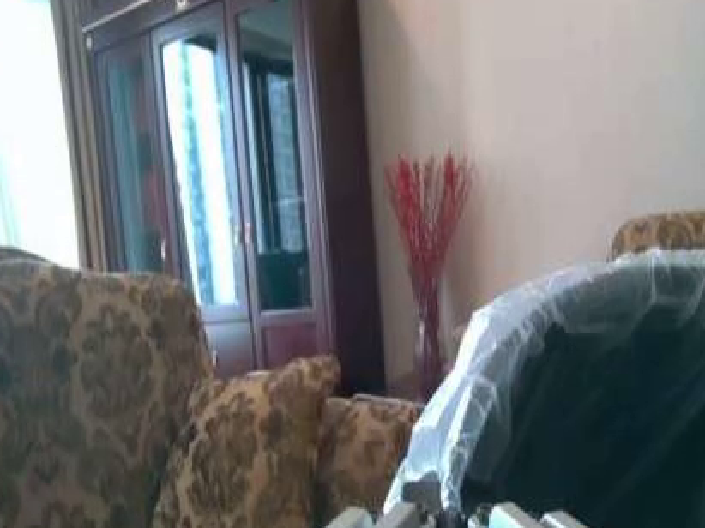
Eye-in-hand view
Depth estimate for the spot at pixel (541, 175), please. Estimated at 95.3 in.
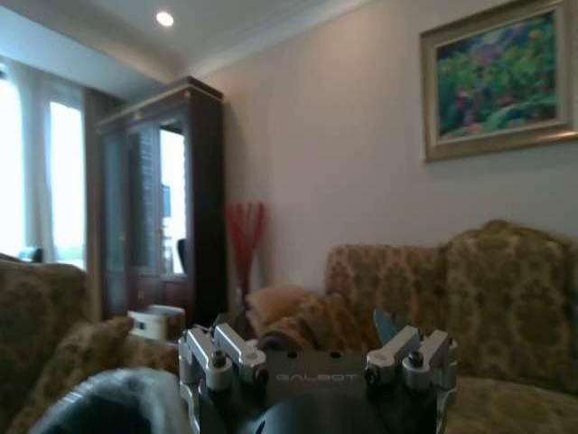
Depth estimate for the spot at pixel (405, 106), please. Estimated at 83.3 in.
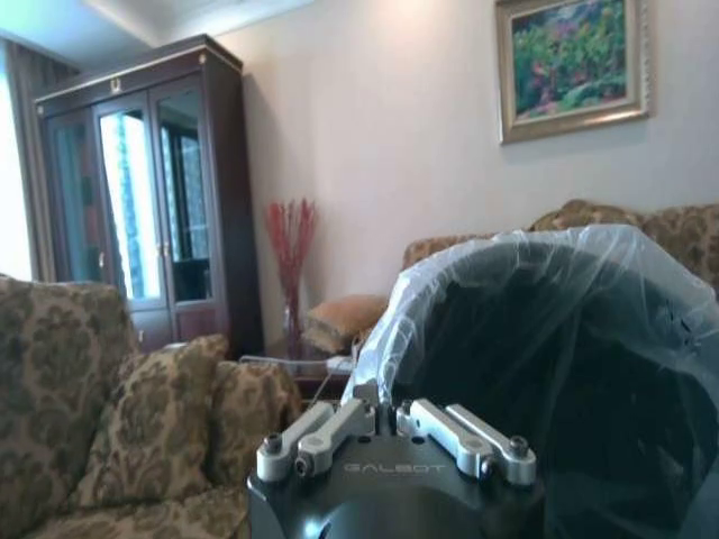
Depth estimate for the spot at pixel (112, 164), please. Estimated at 106.7 in.
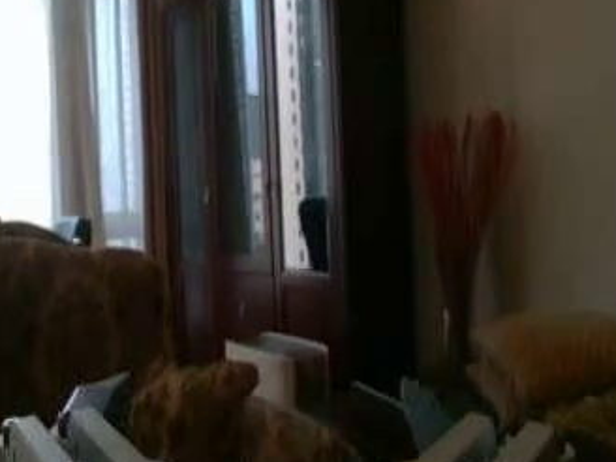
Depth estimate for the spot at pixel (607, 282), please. Estimated at 87.8 in.
